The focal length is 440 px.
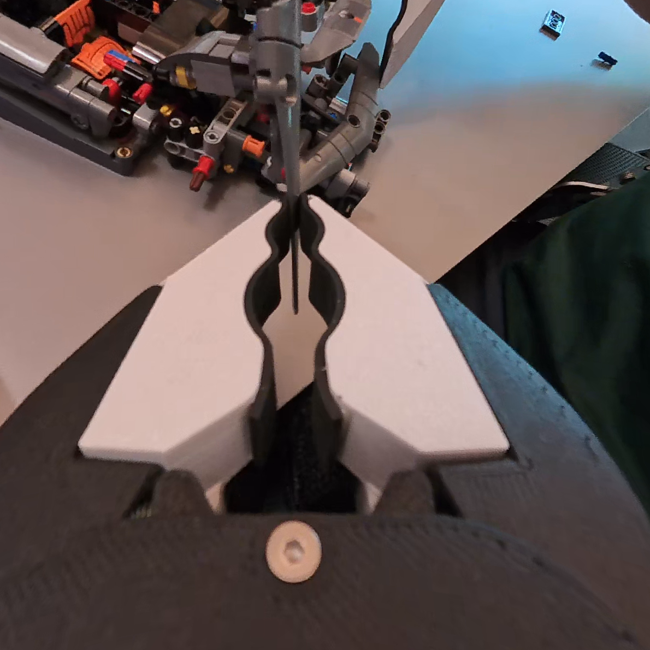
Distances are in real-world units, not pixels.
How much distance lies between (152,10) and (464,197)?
0.186 m

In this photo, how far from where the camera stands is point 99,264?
0.165m

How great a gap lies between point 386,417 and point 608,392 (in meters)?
0.193

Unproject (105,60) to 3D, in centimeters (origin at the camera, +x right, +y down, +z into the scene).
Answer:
(-9.0, -10.9, 15.9)

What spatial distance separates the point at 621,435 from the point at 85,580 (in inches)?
8.95

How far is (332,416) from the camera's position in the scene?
0.074 metres

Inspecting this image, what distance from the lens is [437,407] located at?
0.074 metres

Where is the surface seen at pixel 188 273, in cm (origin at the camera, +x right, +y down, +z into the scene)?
(-3.1, -1.2, 9.6)

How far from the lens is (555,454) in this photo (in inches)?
2.73

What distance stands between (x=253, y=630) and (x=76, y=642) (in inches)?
0.67

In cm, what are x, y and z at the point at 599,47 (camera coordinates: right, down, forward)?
(23.2, -23.7, 35.1)

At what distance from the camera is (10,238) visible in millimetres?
157

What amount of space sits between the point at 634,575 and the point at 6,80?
0.729 feet

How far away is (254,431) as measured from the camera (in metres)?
0.075

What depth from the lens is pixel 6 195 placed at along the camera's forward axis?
0.160 metres

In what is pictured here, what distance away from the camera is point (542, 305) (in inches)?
10.65

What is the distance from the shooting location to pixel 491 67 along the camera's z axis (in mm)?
293
